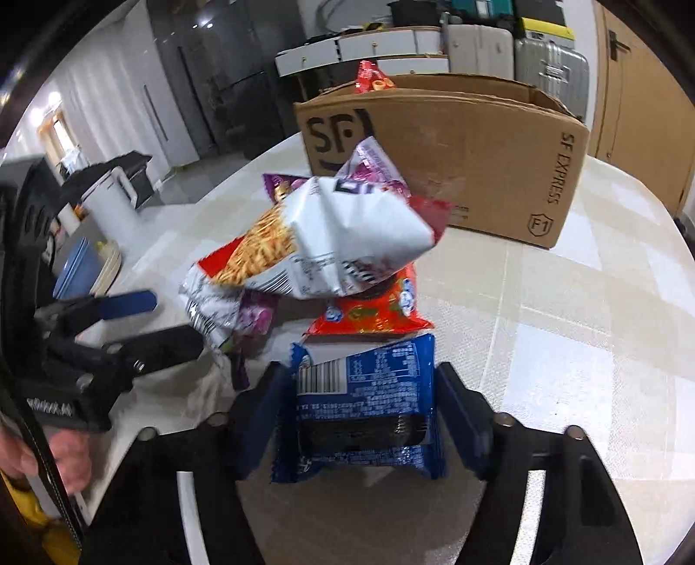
- Compare the blue foil cookie packet seen at (363, 409) with the checked table seen at (565, 330): which one is closer to the camera?
- the blue foil cookie packet
- What's the camera depth reading for the brown cardboard box seen at (469, 161)? Don't use digits.
- five inches
- Tell which is farther away: the spot at pixel (478, 248) or the spot at pixel (186, 149).
- the spot at pixel (186, 149)
- Which is nearer to the camera, would you say: the spot at pixel (287, 82) or the spot at pixel (552, 199)?
- the spot at pixel (552, 199)
- I need to know which is nearer the camera, the spot at pixel (165, 319) or the spot at pixel (221, 201).
- the spot at pixel (165, 319)
- Please estimate how far the checked table seen at (565, 330) lies from the brown cardboard box seen at (469, 161). Don't use digits.
- five inches
